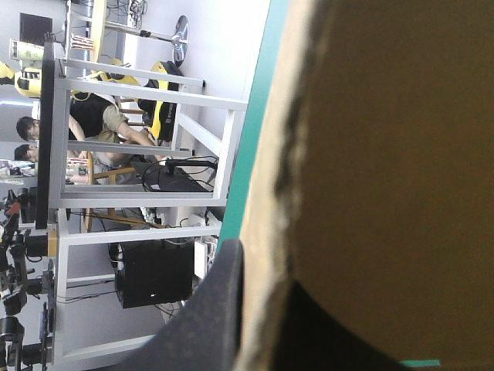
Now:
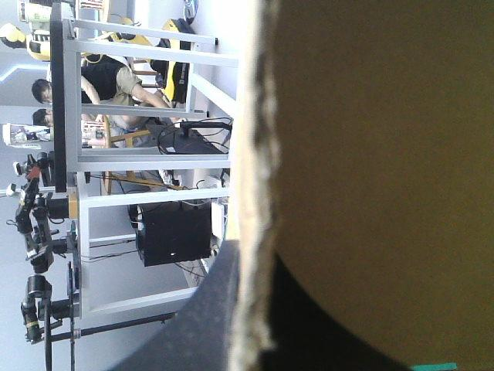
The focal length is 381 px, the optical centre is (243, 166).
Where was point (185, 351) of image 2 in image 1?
on the gripper
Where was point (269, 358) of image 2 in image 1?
on the gripper
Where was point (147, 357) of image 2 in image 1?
on the gripper
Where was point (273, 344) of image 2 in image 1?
on the gripper
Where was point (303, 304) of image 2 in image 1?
on the gripper
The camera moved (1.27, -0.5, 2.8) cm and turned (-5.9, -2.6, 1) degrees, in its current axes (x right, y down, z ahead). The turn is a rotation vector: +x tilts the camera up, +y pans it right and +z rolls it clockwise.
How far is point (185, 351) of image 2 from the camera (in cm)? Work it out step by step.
Same point in image 1: it moves with the camera, so can't triangulate
Estimated depth ≈ 6.4 cm
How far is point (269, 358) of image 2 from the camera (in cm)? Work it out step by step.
Same point in image 1: it moves with the camera, so can't triangulate
Estimated depth ≈ 6.2 cm
